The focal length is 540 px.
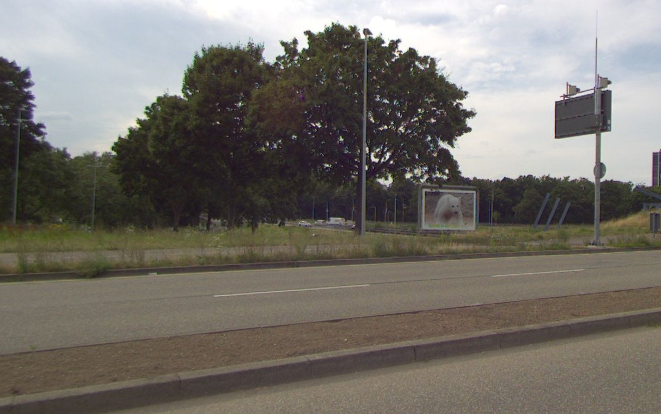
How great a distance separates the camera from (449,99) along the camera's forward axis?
107ft

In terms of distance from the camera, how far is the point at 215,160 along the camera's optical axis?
134 ft

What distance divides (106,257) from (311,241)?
22.5 feet

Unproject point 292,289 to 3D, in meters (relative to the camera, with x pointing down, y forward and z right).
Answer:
(1.30, 9.00, -0.61)

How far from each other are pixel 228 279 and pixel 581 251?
37.5 feet

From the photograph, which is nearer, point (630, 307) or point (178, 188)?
point (630, 307)

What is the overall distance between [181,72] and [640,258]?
35.7m

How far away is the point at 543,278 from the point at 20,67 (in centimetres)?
4280

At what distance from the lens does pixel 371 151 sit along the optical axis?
133 feet

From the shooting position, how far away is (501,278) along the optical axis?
990 centimetres

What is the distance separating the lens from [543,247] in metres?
17.8

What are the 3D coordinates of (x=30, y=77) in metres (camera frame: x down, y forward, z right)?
(-9.70, 43.79, -23.10)

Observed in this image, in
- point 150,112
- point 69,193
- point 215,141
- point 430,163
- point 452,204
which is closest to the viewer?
point 430,163

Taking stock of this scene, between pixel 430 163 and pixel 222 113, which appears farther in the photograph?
pixel 222 113

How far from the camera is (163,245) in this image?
16.0 m

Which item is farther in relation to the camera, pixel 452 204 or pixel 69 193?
pixel 69 193

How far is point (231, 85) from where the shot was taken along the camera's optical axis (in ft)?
120

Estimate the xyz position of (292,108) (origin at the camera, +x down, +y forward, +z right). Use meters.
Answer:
(-5.18, 29.56, -2.05)

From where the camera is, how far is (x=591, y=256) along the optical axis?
569 inches

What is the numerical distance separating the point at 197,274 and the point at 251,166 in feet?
101

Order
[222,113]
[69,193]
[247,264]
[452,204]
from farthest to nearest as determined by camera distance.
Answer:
1. [69,193]
2. [452,204]
3. [222,113]
4. [247,264]

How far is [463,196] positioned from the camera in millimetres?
69715

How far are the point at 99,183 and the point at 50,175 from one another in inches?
380
